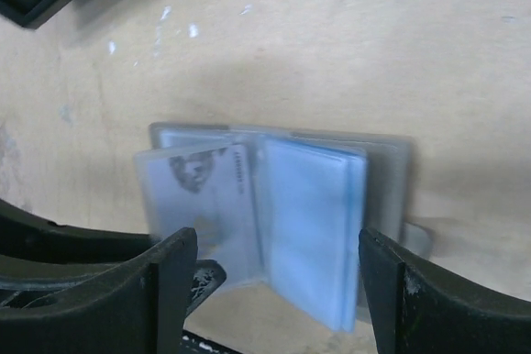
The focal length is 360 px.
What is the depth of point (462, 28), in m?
0.141
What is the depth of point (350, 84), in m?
0.169
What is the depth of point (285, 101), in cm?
18.9
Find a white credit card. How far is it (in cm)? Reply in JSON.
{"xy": [202, 190], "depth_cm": 21.0}
